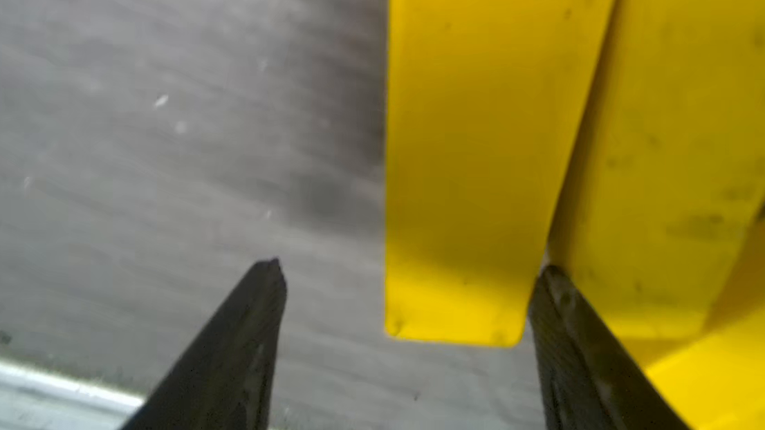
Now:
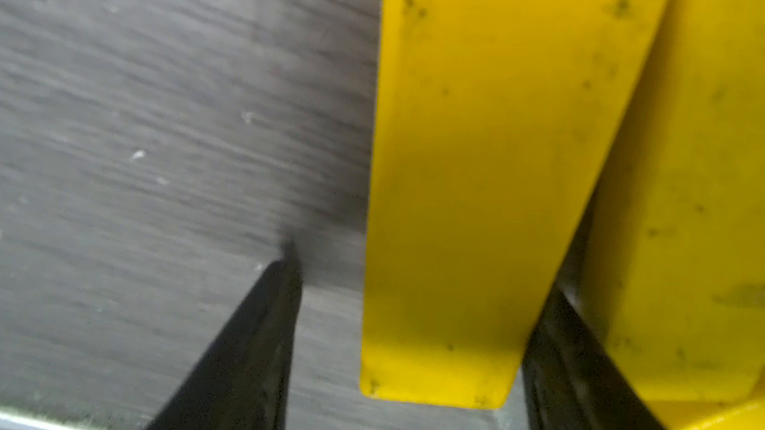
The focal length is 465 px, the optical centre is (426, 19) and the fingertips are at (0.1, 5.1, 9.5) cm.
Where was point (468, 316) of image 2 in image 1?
[480, 247]
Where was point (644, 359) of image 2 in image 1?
[607, 293]
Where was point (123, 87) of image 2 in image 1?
[150, 35]
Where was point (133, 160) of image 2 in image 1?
[156, 107]
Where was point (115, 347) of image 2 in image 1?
[130, 299]
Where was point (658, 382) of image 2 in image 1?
[619, 317]
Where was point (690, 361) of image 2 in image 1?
[647, 294]
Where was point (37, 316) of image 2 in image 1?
[58, 266]
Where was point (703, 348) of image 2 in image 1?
[658, 281]
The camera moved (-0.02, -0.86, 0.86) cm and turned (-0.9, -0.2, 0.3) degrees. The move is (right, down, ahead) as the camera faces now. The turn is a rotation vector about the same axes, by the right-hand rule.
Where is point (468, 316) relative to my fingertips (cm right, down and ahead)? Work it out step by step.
Match in image 1: (480, 247)
Lens distortion: small
Without the rotation = (480, 247) rotated by (0.9, 0.2, -0.3) degrees = (482, 238)
Shift in y = 238 − 316 = -78 px
Pixels from centre = 238 − 19 = 219 px
Depth = (focal length × move down − pixels from centre × move ahead) ÷ shift = (465 × (-0.86) − 219 × 0.86) ÷ (-78) = (-399.9 − 188.34) ÷ (-78) = -588.24 ÷ (-78) = 7.5 cm
Right of the camera ≈ 0.7 cm
Down from the camera ≈ 4.5 cm
From the fingertips = (right, down, depth) − fingertips = (0.7, 4.5, 7.5) − (0.1, 5.1, 9.5) = (0.6, -0.6, -2.0) cm
Between the fingers? maybe
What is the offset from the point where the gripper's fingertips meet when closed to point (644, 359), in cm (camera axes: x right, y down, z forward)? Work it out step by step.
Match in image 1: (607, 293)
Lens distortion: small
Without the rotation = (607, 293) rotated by (0.9, 0.2, -0.3) degrees = (609, 283)
Shift in y = 283 − 359 = -76 px
Pixels from centre = 283 − 19 = 264 px
Depth = (focal length × move down − pixels from centre × move ahead) ÷ shift = (465 × (-0.86) − 264 × 0.86) ÷ (-76) = (-399.9 − 227.04) ÷ (-76) = -626.94 ÷ (-76) = 8.2 cm
Right of the camera ≈ 3.9 cm
Down from the camera ≈ 5.7 cm
From the fingertips = (right, down, depth) − fingertips = (3.9, 5.7, 8.2) − (0.1, 5.1, 9.5) = (3.8, 0.6, -1.3) cm
Between the fingers? maybe
